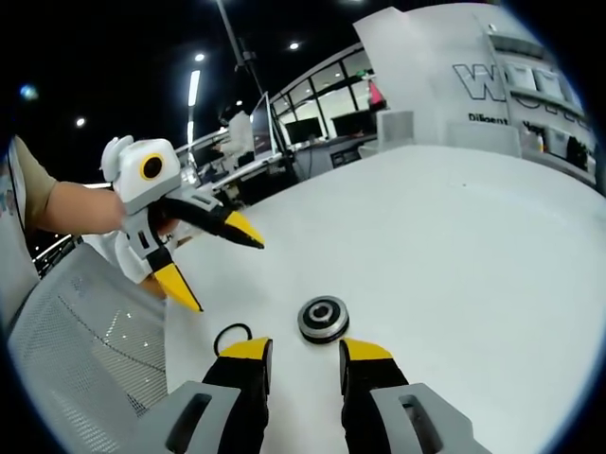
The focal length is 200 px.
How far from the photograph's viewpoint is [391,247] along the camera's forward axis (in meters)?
0.232

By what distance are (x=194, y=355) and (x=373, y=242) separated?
10.00 inches

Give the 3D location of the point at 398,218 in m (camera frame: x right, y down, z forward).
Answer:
(0.143, -0.035, 0.284)

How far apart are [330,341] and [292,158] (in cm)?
72.3

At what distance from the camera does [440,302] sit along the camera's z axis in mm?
143

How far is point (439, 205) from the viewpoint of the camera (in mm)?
281

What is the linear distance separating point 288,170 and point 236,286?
618 millimetres

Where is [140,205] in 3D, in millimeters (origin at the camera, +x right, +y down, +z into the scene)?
(-169, -37, 153)

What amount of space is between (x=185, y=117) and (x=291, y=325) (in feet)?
14.084

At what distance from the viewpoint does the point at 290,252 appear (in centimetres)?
29.2

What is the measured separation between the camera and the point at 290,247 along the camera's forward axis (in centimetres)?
30.5

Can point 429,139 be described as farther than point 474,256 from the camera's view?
Yes

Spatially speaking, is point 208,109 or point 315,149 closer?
point 315,149

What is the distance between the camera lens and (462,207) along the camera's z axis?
10.06 inches

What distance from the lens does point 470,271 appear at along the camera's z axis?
15.3 cm

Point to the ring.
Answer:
(232,332)

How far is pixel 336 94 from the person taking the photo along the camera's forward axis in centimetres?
283.2

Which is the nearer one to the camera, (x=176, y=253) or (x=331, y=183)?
(x=176, y=253)
